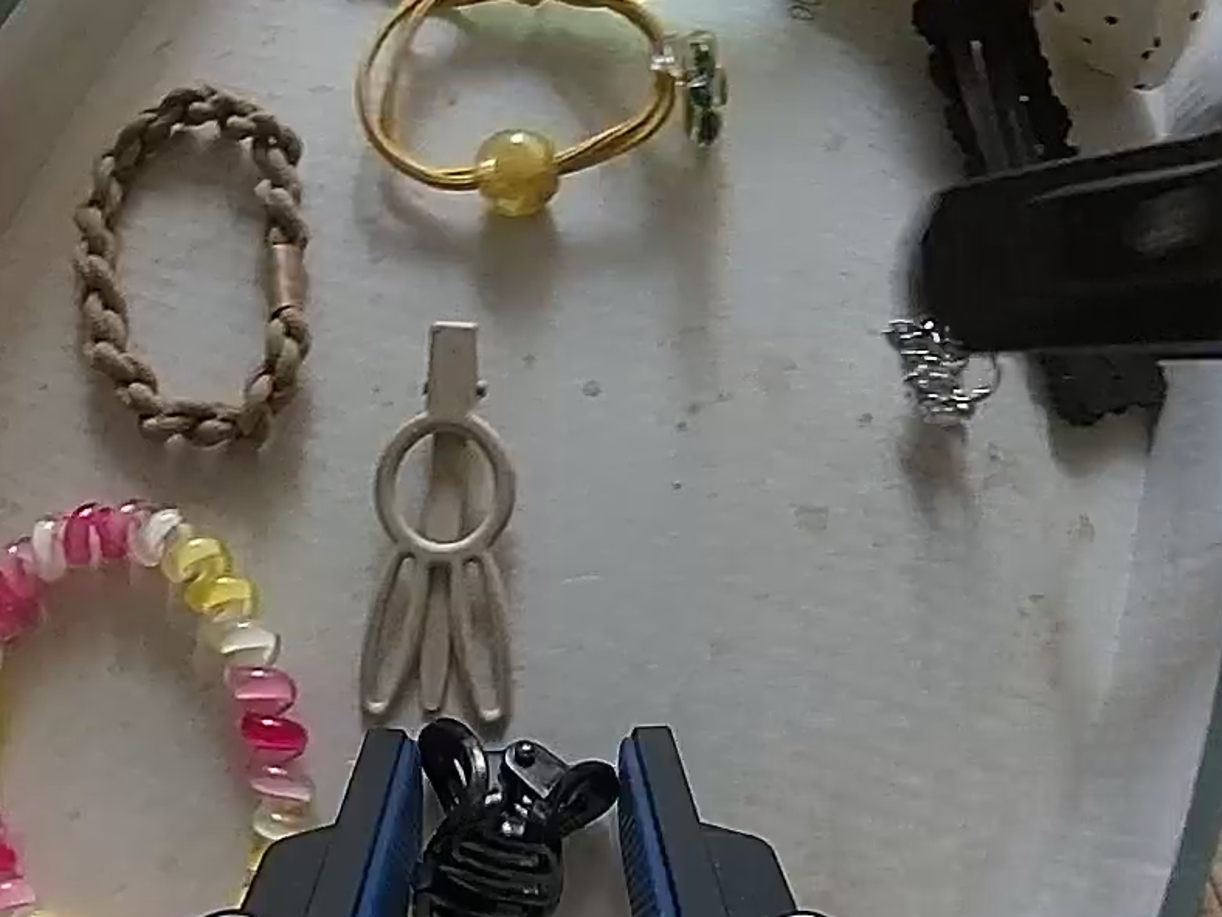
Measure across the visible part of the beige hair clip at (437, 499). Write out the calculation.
Physical size ≈ 5.4 cm
Opposite edges: (434, 715), (440, 322)
Apparent size = √((440 − 434)² + (715 − 322)²) = 393 px
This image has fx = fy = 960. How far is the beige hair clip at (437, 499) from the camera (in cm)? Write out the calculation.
Depth = focal length × physical size ÷ apparent size = 960 × 5.4 ÷ 393 = 13.2 cm
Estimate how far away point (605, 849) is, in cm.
12.7
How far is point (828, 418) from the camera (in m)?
0.140
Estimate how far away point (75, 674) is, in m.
0.130
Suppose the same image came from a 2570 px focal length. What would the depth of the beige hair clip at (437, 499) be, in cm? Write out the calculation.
Depth = focal length × physical size ÷ apparent size = 2570 × 5.4 ÷ 393 = 35.3 cm
